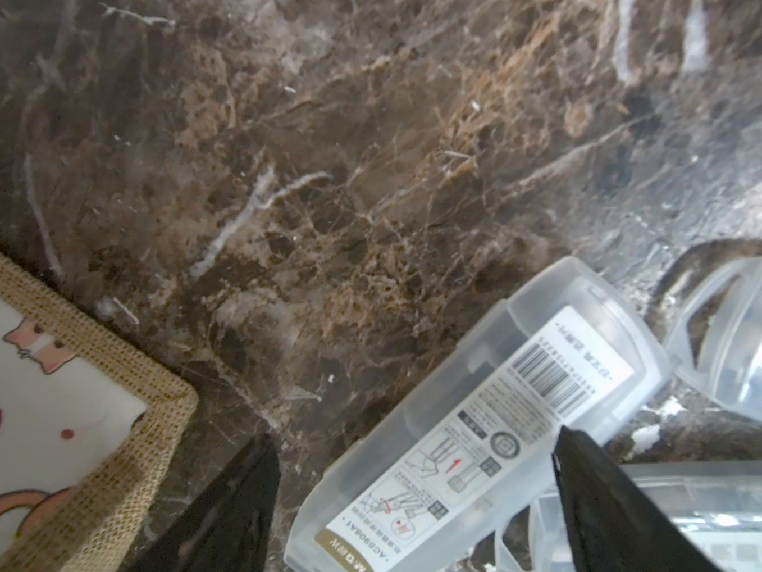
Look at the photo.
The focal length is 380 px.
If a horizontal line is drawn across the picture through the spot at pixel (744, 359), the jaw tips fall below it.
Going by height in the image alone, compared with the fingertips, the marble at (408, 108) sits higher.
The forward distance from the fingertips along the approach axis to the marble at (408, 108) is 5.1 cm.
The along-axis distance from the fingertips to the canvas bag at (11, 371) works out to 3.2 cm.
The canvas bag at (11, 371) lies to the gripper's left.
